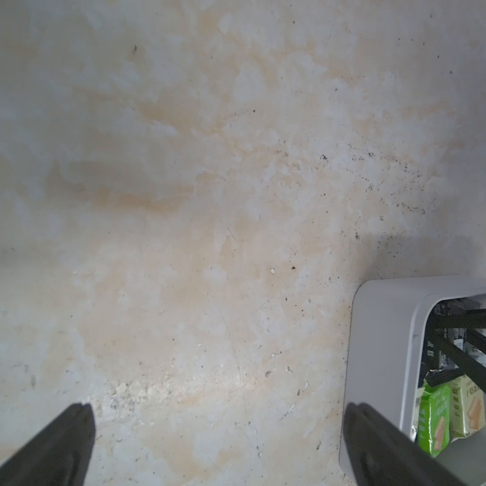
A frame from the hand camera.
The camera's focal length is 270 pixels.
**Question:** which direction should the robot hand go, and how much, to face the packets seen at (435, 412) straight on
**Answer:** 215 mm to the right / 153 mm down.

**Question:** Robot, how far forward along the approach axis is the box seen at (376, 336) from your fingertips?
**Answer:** 107 mm.

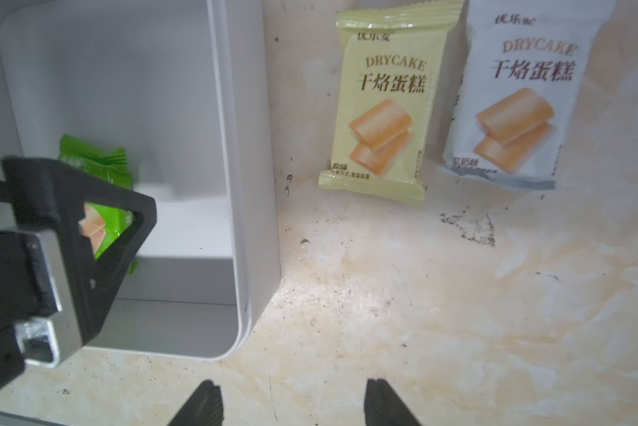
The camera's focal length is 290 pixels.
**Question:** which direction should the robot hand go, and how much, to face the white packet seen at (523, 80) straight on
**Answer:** 96 mm to the right / 81 mm up.

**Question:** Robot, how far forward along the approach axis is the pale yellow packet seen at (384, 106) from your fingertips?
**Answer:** 82 mm.

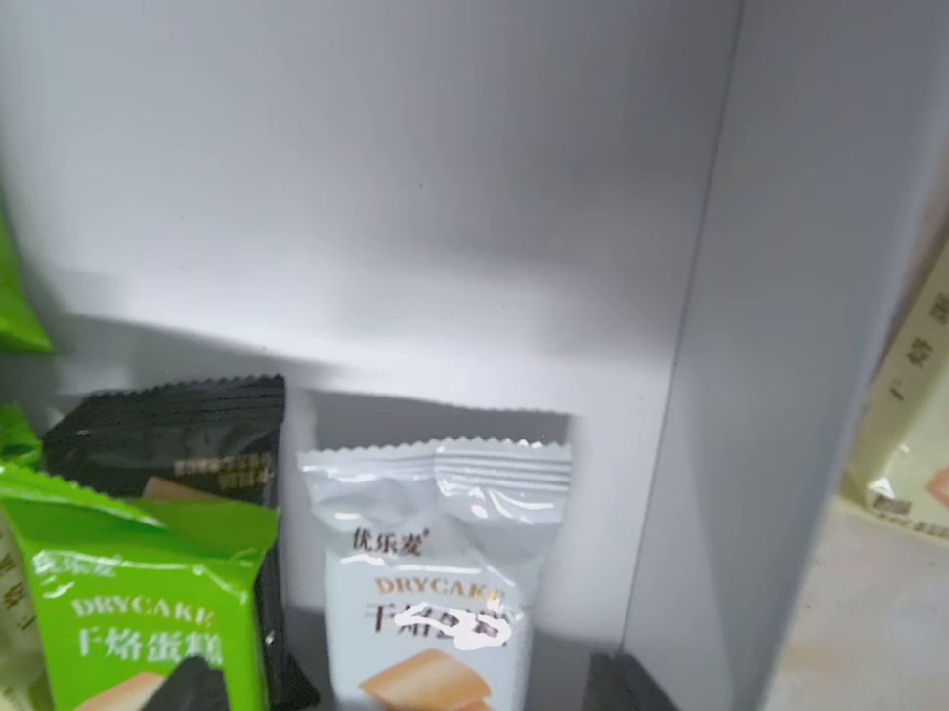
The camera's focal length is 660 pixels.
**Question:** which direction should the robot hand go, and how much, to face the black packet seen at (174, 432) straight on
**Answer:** 49 mm to the left / 3 mm up.

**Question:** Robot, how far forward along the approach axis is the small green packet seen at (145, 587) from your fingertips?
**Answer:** 19 mm.

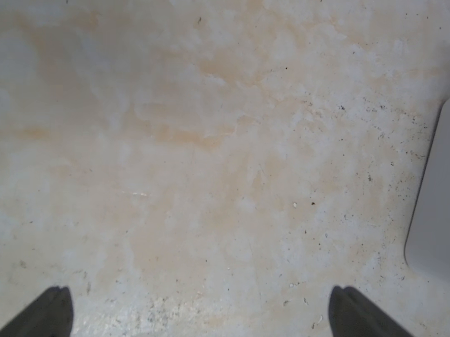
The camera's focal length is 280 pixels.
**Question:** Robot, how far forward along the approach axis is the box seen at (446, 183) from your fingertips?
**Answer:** 161 mm.

